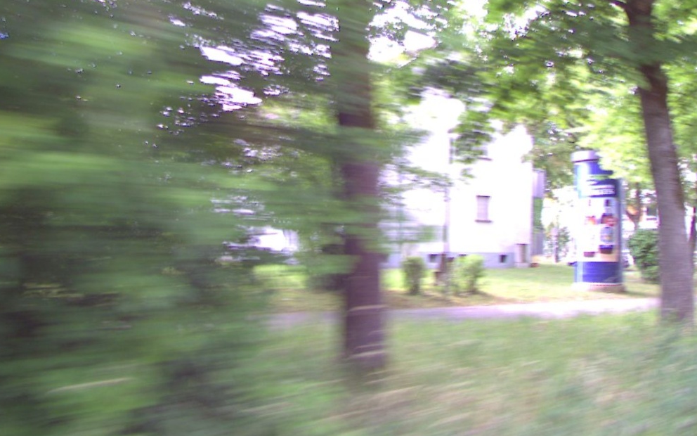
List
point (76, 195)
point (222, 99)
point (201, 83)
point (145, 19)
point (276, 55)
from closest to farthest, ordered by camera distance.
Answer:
point (145, 19), point (76, 195), point (276, 55), point (201, 83), point (222, 99)

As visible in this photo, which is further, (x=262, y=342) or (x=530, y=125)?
(x=530, y=125)

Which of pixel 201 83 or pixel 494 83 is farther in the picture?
pixel 494 83

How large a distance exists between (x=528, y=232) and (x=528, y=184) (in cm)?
208

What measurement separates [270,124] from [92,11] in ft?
8.22

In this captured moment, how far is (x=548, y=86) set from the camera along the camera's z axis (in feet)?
42.7

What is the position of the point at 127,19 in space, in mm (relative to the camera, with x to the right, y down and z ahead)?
(-773, -668, 2413)

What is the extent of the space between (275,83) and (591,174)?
1890 centimetres

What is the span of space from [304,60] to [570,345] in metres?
6.29

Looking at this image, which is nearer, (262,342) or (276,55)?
(276,55)

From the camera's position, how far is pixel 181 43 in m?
3.04

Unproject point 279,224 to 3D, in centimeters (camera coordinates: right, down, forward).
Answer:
(-40, 4, 405)

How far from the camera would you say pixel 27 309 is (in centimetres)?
311

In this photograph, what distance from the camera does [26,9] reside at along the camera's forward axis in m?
2.34

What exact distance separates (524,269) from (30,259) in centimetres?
2632

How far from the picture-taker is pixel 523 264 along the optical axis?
3148 centimetres

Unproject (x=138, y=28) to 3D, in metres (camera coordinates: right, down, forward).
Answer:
(-0.74, -0.64, 2.44)

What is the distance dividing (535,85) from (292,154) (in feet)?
22.7

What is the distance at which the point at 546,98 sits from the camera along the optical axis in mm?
10965

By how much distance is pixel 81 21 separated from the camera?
217 cm

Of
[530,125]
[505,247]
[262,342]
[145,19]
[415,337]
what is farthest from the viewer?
[505,247]

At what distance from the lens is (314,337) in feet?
24.5

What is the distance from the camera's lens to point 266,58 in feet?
11.7
